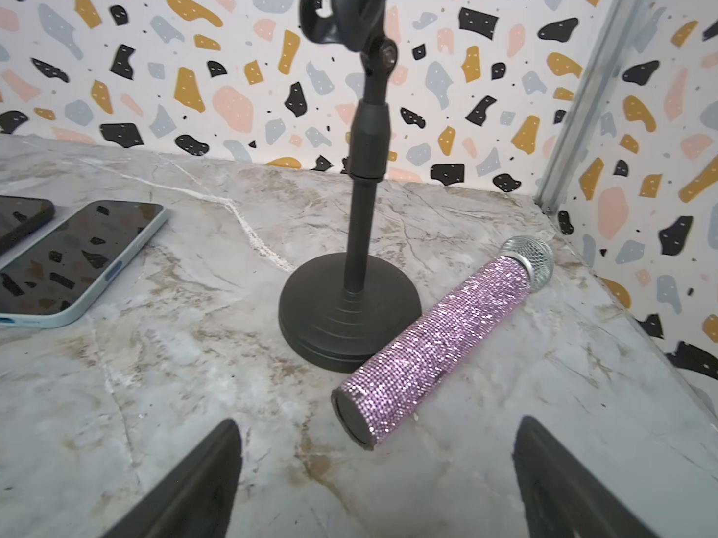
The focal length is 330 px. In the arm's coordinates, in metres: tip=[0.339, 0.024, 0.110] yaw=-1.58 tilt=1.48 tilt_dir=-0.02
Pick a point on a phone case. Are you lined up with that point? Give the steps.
Phone case: at (41, 321)
Spot straight below the gripper: below the image
Gap right in the image ≈ -0.216 m
Gap up in the image ≈ 0.113 m
Image right, in the arm's axes = (cos(yaw), sin(yaw)) = (cos(-1.58), sin(-1.58)) = (-0.009, -1.000)
Image up, in the arm's axes = (-sin(yaw), cos(yaw)) = (1.000, -0.009)
Move = gap right · image right + gap up · image up = -0.216 · (-0.009, -1.000) + 0.113 · (1.000, -0.009) = (0.115, 0.215) m
Target = tip + move = (0.339, 0.024) + (0.115, 0.215) = (0.454, 0.239) m
Length of the move = √(0.115² + 0.215²) = 0.244 m
Lined up (within 0.02 m)? 0.244 ≥ 0.02, so no
